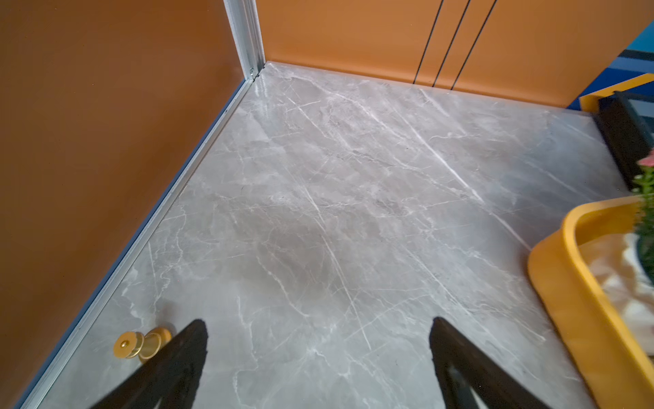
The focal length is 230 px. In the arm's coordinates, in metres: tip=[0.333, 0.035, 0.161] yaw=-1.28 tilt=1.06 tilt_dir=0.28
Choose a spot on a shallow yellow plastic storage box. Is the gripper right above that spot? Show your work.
Shallow yellow plastic storage box: at (587, 331)
Where the gripper would land: (317, 350)
Error right in the image: about 0.219 m
Error up in the image: about 0.011 m
Image right, in the arm's axes = (cos(yaw), sin(yaw)) = (cos(-1.28), sin(-1.28)) = (0.287, -0.958)
Image up, in the arm's axes = (-sin(yaw), cos(yaw)) = (0.958, 0.287)
Move = error right * image right + error up * image up = 0.219 * (0.287, -0.958) + 0.011 * (0.958, 0.287) = (0.073, -0.207) m
Goal = tip + move = (0.333, 0.035) + (0.073, -0.207) = (0.406, -0.172) m
Distance to move = sqrt(0.073^2 + (-0.207)^2) = 0.219 m
Lined up (within 0.02 m)? 0.219 >= 0.02, so no
